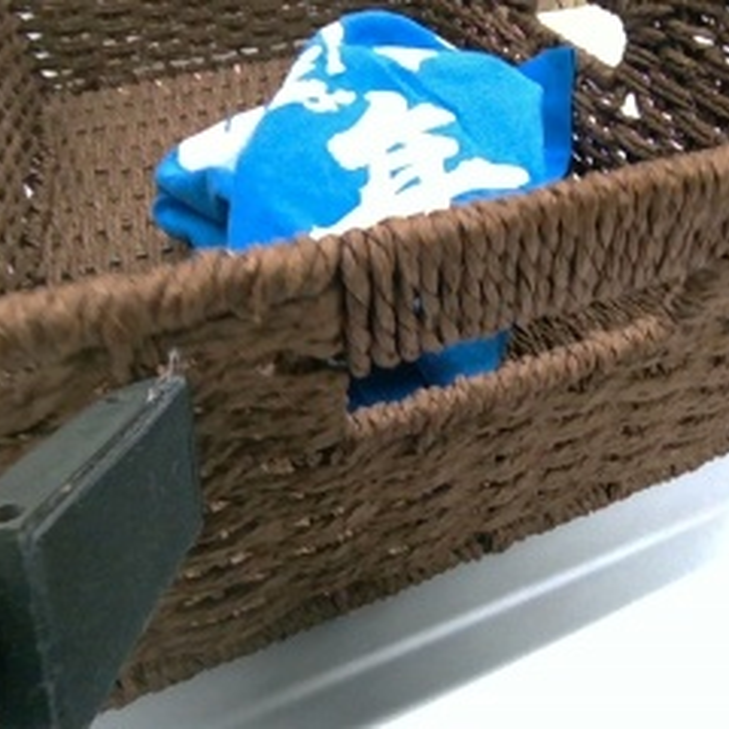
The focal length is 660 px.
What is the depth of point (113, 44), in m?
0.392
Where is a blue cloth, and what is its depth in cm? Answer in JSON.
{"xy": [405, 129], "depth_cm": 19.3}
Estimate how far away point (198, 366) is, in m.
0.093
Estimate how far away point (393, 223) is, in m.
0.103
